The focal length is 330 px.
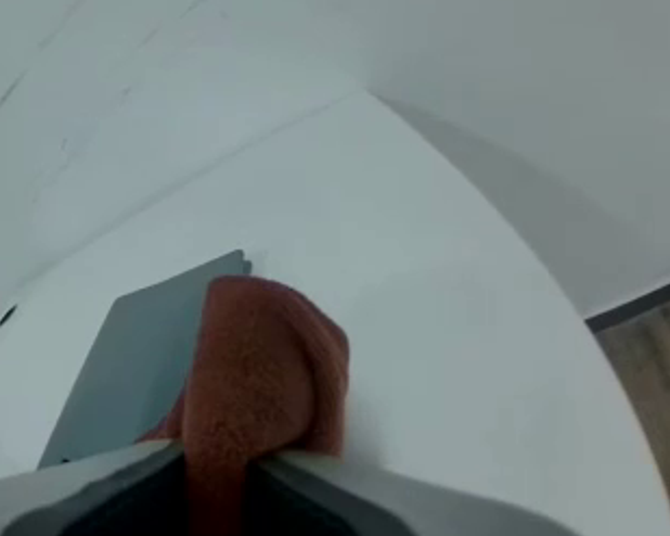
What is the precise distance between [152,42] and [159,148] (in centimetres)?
16.5

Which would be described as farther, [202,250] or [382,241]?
[202,250]

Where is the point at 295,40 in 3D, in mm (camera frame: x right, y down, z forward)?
(-31, -306, 405)

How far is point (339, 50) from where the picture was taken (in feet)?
1.392

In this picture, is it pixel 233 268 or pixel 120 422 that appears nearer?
pixel 120 422

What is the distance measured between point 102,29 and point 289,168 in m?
0.346

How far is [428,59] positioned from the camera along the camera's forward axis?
1.468 ft

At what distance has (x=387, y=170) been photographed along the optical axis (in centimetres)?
29.6

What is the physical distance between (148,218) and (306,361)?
18.60 inches

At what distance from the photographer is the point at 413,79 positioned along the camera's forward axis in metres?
0.461

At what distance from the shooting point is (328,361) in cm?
11.4

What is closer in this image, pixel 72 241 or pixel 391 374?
pixel 391 374

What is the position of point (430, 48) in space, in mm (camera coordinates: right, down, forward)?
(150, -296, 438)

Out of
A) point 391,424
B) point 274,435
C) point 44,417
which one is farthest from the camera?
point 44,417

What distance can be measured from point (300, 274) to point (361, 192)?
9.6 cm

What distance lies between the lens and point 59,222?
501mm

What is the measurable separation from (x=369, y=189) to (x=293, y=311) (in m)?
0.194

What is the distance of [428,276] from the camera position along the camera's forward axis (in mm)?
200

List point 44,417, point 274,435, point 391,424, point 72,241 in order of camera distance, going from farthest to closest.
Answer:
point 72,241
point 44,417
point 391,424
point 274,435

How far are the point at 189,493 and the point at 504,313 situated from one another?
159mm

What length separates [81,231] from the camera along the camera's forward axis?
521 millimetres

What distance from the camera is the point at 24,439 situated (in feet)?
0.662

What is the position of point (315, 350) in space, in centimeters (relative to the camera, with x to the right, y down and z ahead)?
(-0.6, 2.8, 11.3)
